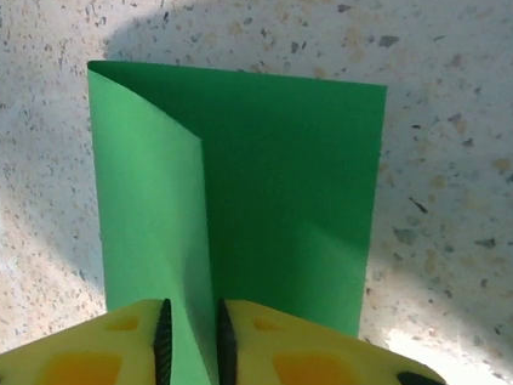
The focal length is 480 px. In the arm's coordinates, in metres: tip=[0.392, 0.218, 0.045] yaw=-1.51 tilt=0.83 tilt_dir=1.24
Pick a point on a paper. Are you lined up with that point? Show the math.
Paper: pixel (283, 188)
Going straight down, the gripper lands at: (282, 274)
Gap right in the image ≈ -0.001 m
Gap up in the image ≈ 0.021 m
Image right, in the arm's axes = (cos(yaw), sin(yaw)) = (cos(-1.51), sin(-1.51)) = (0.061, -0.998)
Image up, in the arm's axes = (-sin(yaw), cos(yaw)) = (0.998, 0.061)
Move = gap right * image right + gap up * image up = -0.001 * (0.061, -0.998) + 0.021 * (0.998, 0.061) = (0.021, 0.002) m
Goal = tip + move = (0.392, 0.218) + (0.021, 0.002) = (0.413, 0.220) m
Distance to move = sqrt(0.021^2 + 0.002^2) = 0.021 m
Lined up (within 0.02 m)? 0.021 >= 0.02, so no
